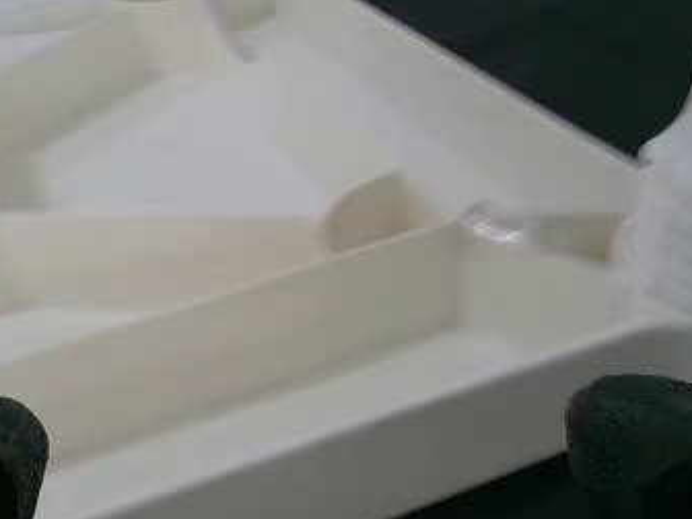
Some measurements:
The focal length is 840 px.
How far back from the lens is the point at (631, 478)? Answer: I'd estimate 9 cm.
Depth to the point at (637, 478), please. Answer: The camera is 9 cm from the point at (637, 478).
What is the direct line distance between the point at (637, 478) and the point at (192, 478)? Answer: Approximately 8 cm.
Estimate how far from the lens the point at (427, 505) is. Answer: That's 17 cm.
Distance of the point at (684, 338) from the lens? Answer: Estimated at 17 cm.
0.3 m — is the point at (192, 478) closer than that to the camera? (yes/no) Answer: Yes.
